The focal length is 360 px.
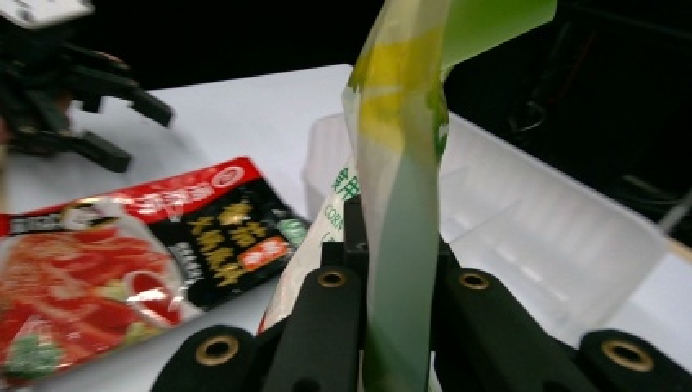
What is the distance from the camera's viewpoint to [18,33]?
258 mm

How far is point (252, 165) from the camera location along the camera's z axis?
1.074 feet

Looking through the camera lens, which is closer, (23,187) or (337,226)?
(337,226)

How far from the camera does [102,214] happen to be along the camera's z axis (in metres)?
0.27

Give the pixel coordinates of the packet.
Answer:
(400, 164)

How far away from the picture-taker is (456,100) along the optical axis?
147.9cm

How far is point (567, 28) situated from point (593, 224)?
1.59 metres

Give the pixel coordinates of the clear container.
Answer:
(539, 227)

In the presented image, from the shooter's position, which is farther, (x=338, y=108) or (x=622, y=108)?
(x=622, y=108)

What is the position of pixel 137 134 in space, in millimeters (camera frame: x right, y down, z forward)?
(-242, -71, 411)

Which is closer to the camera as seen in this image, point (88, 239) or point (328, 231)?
point (328, 231)

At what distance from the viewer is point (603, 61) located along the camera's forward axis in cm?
144.3

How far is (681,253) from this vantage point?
374 mm

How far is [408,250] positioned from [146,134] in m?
0.43

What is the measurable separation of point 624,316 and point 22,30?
0.51 meters

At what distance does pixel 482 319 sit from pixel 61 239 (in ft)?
0.91

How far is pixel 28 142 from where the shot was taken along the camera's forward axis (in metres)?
0.27

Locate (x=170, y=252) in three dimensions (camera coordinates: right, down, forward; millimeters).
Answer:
(-127, 41, 257)

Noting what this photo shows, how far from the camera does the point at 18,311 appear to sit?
0.641 ft
